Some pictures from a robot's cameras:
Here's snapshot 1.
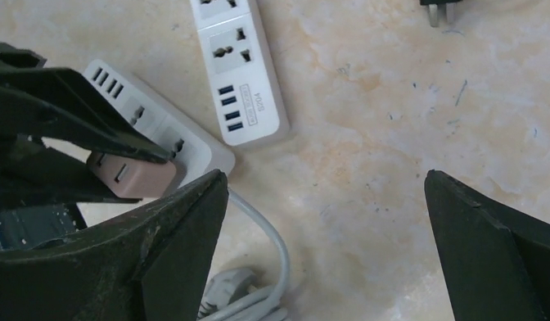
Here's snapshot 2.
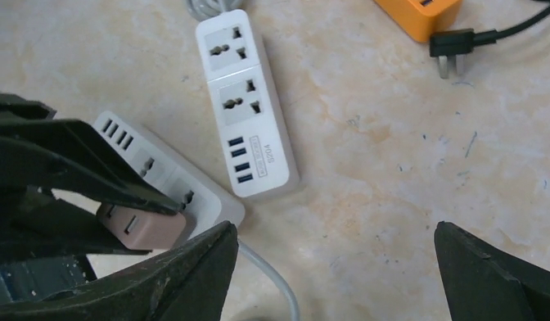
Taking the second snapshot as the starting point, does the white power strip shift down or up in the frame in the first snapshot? up
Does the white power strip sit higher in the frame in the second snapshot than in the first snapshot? no
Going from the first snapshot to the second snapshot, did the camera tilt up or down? up
